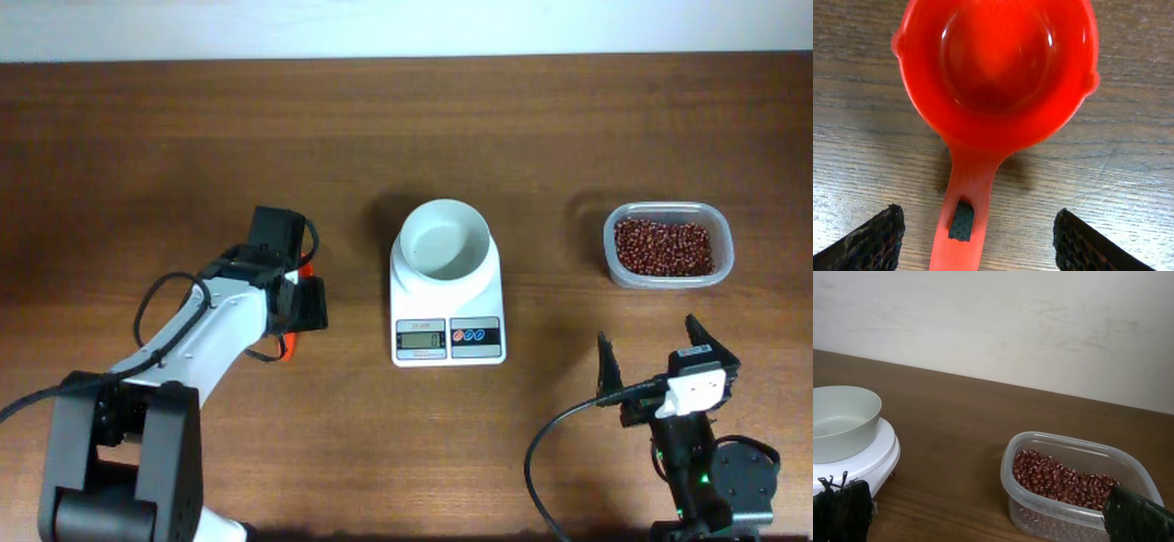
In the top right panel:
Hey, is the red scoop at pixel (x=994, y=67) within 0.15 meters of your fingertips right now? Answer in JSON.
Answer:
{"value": true}
